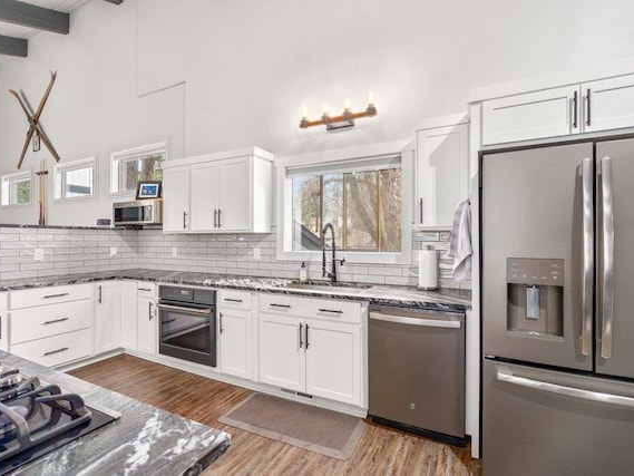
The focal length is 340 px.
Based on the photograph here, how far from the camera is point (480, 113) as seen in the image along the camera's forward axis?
81.5 inches

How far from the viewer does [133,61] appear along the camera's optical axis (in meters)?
4.64

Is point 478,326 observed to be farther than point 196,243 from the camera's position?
No

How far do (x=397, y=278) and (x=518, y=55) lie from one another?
6.40ft

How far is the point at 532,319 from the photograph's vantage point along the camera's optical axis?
1.92 metres

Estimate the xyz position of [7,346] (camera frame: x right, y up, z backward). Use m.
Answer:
(-2.69, -0.94, -2.90)

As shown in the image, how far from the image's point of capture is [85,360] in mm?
3561

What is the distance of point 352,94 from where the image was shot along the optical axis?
10.7ft

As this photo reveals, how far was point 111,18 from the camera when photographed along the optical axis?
4885mm

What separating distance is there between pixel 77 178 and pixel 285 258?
4.05 m

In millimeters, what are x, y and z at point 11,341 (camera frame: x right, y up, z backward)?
(-2675, -907, -2935)

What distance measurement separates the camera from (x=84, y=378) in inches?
127

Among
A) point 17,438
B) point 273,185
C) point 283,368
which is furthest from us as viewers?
point 273,185

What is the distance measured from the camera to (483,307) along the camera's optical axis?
202cm

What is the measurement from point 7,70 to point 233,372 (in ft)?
24.6

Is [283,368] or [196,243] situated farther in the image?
[196,243]

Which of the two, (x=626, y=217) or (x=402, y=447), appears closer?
(x=626, y=217)

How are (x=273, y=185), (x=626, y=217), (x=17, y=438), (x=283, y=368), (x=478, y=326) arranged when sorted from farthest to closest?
(x=273, y=185) → (x=283, y=368) → (x=478, y=326) → (x=626, y=217) → (x=17, y=438)

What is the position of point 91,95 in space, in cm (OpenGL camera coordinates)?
(-338, 214, -507)

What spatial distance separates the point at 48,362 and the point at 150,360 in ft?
2.97

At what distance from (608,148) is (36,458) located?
239 cm

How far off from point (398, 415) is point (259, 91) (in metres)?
3.35

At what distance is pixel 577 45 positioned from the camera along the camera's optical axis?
2.47 m
